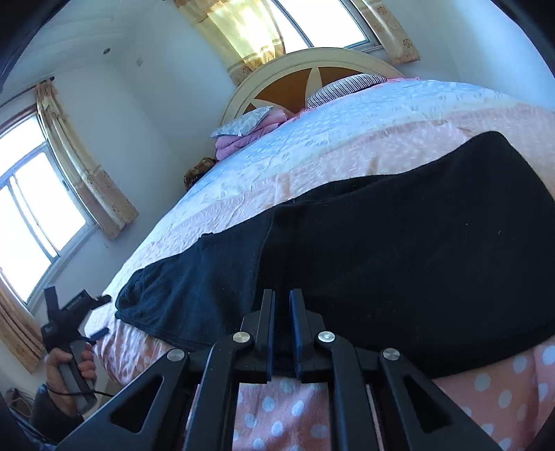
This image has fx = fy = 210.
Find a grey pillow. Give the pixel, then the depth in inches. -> 243,128, 51.0 in
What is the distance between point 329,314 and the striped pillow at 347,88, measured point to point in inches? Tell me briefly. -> I get 60.5 in.
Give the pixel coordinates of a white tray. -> I'd need a view that shows the white tray, and this one doesn't.
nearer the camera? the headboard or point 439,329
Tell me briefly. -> Pretty sure it's point 439,329.
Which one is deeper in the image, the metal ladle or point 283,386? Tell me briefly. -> I don't see any metal ladle in this image.
